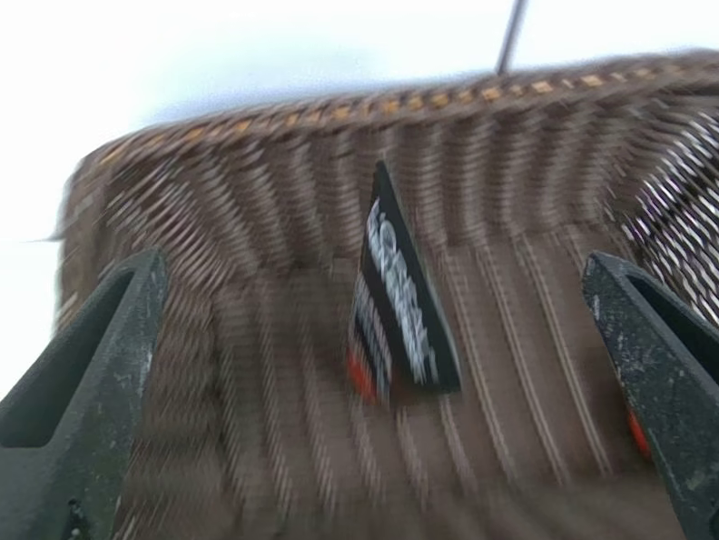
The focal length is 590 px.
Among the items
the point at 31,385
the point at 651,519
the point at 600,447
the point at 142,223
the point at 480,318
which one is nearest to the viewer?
the point at 31,385

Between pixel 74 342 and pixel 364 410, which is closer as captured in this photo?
pixel 74 342

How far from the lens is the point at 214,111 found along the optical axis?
0.253m

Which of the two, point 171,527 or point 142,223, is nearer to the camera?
point 171,527

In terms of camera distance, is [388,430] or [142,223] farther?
[388,430]

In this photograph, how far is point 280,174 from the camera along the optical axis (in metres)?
0.267

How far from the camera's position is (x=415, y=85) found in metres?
0.253

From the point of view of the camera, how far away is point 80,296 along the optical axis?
21.7 cm

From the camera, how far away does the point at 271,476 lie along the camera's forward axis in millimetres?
277

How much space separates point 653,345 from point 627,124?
0.201 m

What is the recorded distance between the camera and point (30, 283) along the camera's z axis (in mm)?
340

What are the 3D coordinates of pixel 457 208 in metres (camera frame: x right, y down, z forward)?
(0.050, -0.031, 0.306)

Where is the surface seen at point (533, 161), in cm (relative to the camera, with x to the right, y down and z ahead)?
(8.2, -5.1, 28.4)

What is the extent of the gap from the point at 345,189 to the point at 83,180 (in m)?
0.116

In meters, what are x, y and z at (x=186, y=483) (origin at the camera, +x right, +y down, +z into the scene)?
(-0.075, 0.092, 0.246)

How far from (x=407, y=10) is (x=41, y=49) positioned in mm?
137

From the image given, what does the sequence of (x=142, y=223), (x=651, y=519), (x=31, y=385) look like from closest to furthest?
(x=31, y=385), (x=651, y=519), (x=142, y=223)

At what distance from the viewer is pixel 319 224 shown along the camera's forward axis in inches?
11.81

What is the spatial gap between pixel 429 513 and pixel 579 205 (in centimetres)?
17.8

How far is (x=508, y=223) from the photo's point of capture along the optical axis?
0.320 meters

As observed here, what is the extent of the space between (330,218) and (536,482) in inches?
6.29

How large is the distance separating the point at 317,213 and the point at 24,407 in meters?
0.223

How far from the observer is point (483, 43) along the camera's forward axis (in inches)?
9.30
